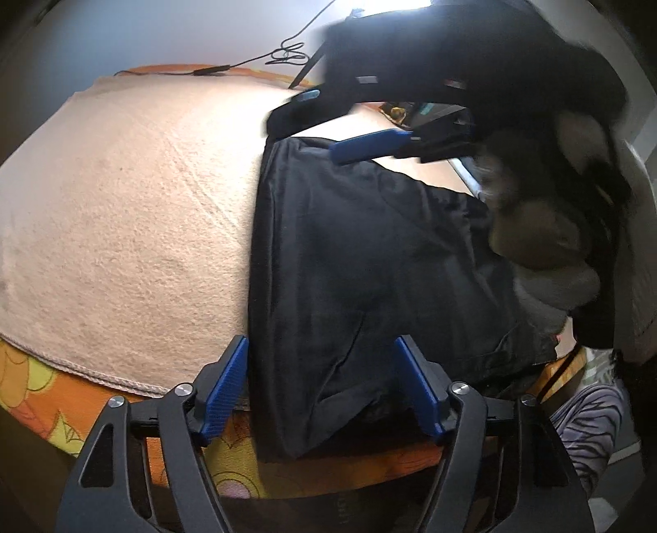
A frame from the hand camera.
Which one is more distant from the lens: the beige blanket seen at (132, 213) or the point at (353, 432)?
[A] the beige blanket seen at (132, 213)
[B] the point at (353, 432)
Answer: A
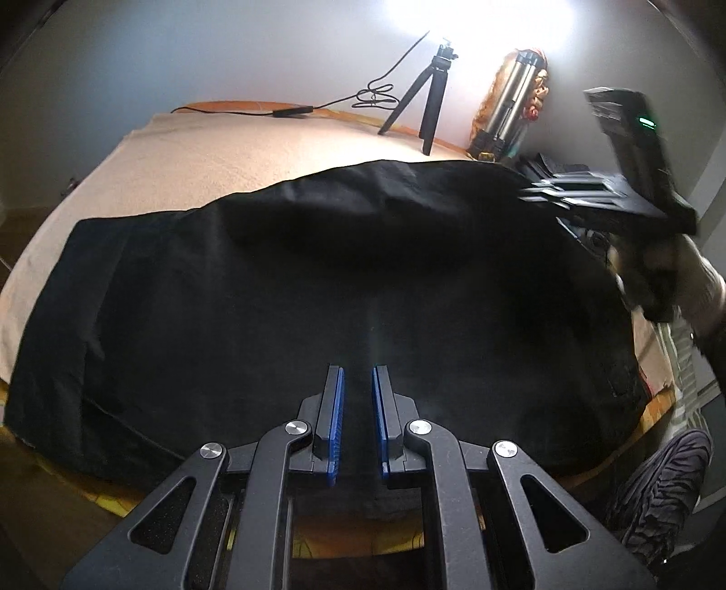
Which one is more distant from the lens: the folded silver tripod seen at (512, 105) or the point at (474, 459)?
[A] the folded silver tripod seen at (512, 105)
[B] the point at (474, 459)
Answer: A
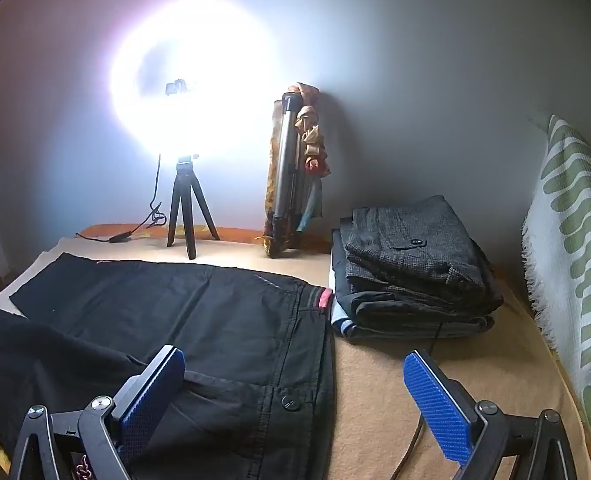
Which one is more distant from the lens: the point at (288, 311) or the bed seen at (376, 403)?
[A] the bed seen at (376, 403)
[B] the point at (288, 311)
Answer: B
